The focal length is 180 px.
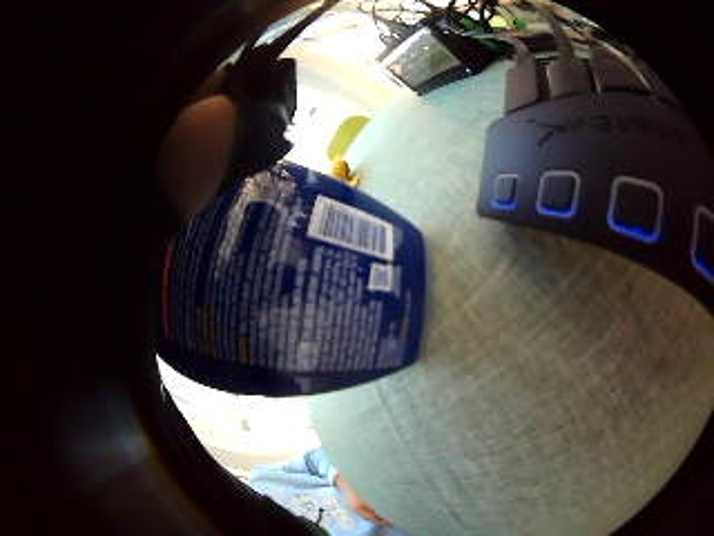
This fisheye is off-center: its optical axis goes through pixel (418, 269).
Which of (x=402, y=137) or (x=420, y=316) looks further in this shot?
(x=402, y=137)

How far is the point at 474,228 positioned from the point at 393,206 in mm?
88

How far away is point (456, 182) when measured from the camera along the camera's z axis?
102mm

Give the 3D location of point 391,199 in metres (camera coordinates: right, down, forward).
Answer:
(-0.025, -0.064, 0.158)

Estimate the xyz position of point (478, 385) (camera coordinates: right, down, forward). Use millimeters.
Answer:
(25, 47, 63)

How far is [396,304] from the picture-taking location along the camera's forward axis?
0.268 feet

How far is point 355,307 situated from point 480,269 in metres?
0.06

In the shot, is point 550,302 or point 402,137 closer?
point 550,302

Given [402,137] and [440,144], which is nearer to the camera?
[440,144]

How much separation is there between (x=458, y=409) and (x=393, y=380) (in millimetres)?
47

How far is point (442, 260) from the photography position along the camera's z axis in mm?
97

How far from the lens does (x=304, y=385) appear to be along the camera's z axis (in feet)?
0.16

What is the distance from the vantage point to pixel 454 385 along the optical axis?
7.1 cm

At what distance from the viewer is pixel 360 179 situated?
274mm

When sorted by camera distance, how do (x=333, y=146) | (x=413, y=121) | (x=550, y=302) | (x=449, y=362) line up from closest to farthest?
(x=550, y=302), (x=449, y=362), (x=413, y=121), (x=333, y=146)

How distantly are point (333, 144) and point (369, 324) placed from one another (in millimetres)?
1245

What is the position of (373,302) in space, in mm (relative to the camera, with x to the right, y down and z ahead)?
(-18, 13, 73)

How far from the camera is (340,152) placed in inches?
35.74

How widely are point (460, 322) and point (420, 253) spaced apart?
44 mm

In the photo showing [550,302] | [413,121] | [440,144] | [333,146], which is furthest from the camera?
[333,146]

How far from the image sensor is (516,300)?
63 mm

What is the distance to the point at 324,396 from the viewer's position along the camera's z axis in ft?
0.66
